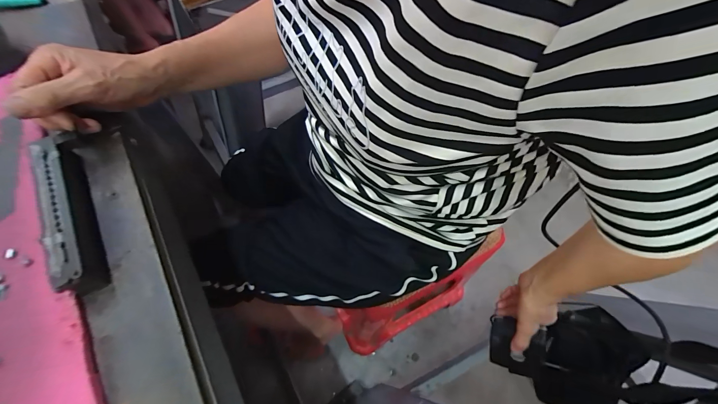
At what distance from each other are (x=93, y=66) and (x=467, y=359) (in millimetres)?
817

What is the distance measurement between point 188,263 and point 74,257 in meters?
0.09

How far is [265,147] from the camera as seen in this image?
586mm

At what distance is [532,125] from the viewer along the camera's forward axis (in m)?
0.16

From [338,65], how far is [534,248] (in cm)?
89.4

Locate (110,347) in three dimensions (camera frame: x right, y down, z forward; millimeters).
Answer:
(-187, 110, 227)

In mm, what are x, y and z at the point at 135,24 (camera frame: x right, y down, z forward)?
(-805, -642, 1087)

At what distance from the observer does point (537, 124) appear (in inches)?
6.06

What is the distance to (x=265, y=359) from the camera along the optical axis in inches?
30.20

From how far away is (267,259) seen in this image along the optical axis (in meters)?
0.44

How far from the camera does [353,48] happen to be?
8.06 inches

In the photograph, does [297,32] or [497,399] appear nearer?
[297,32]

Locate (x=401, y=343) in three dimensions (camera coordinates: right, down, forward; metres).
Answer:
(0.123, 0.410, 0.874)

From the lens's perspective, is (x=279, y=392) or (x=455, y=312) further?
(x=455, y=312)

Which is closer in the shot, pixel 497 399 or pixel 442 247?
pixel 442 247

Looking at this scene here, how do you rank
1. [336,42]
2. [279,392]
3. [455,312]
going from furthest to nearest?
[455,312], [279,392], [336,42]

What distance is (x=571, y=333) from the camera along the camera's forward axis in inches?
19.39

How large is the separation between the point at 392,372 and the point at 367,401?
0.428ft

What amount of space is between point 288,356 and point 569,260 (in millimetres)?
729

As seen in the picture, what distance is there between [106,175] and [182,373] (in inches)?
8.09

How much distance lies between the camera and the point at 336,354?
85.1cm

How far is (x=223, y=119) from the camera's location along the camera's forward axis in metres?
0.67

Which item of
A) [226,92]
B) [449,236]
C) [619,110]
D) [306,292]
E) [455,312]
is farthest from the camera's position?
[455,312]
